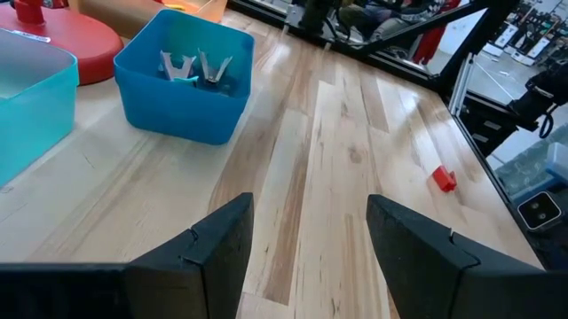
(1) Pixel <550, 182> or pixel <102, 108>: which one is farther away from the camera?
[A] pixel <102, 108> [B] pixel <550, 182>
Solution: B
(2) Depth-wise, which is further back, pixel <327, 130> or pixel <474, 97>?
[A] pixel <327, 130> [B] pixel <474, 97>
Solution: B
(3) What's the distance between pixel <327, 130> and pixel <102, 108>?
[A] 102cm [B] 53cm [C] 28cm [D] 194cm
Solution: C
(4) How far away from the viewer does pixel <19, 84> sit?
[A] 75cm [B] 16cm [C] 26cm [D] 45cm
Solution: C
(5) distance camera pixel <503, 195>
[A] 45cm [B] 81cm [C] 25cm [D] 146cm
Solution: A
